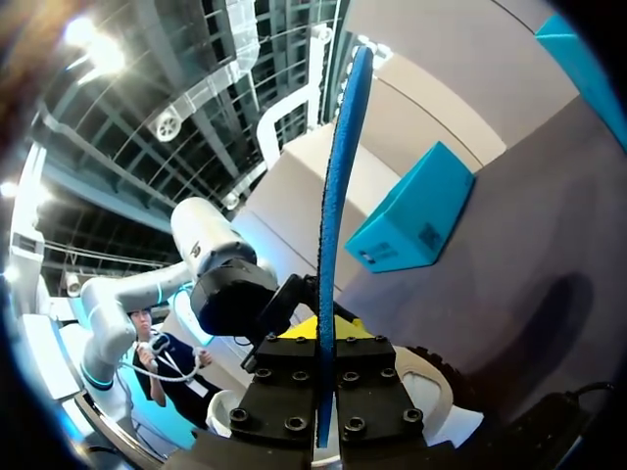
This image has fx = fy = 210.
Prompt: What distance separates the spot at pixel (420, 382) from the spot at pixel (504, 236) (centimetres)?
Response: 24.4 cm

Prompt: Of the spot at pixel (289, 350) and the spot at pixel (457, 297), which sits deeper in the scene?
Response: the spot at pixel (457, 297)

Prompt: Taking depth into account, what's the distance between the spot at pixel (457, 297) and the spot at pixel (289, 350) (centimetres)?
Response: 25.6 cm

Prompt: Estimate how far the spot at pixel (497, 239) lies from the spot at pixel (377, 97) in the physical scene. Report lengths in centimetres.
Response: 224.8 cm

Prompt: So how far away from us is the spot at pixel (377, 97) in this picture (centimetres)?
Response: 180.9 cm

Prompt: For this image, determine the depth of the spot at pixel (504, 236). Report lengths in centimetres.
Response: 21.2 cm

